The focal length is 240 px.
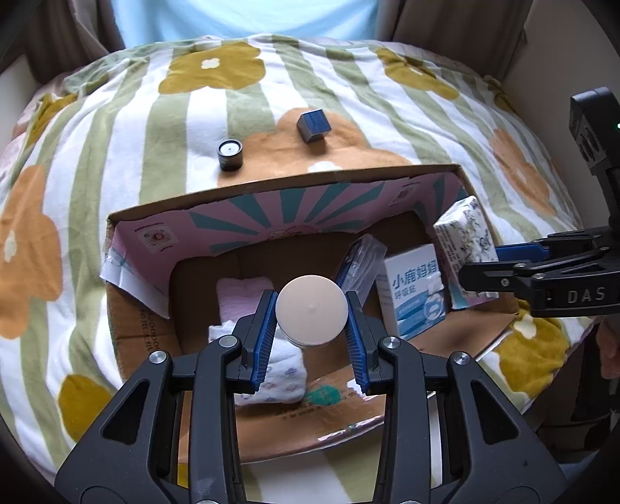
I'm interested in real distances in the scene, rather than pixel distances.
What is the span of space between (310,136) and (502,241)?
32.9cm

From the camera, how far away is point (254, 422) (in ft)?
0.42

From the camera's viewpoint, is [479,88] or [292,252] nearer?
[292,252]

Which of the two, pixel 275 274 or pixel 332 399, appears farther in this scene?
pixel 275 274

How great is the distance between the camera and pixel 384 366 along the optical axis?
2.80 inches

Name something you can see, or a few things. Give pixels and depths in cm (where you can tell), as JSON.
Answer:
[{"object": "open cardboard box", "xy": [271, 194], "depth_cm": 16.1}, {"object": "clear plastic case", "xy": [360, 259]}, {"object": "blue-white carton", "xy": [416, 294], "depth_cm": 21.1}, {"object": "beige round-lidded jar", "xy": [311, 312], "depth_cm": 10.3}, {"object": "small black cylinder", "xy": [230, 154], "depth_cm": 27.8}, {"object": "dark blue cube", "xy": [314, 125], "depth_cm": 30.5}]

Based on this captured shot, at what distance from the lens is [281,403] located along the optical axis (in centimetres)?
14.9

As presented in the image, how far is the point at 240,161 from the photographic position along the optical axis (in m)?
0.29

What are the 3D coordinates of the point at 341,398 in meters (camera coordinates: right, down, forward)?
(0.022, 0.107, 0.138)

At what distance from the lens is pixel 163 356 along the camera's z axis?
64 millimetres

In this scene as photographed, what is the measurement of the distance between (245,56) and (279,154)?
0.35 metres

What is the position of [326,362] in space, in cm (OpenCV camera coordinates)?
(1.4, 10.9, 20.0)

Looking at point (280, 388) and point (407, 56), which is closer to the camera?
point (280, 388)

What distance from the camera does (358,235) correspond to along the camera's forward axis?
253 mm

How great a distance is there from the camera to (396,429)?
0.143 feet

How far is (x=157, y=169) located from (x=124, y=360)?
0.25 m

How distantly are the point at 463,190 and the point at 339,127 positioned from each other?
220mm

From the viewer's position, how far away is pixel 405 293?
0.679 ft
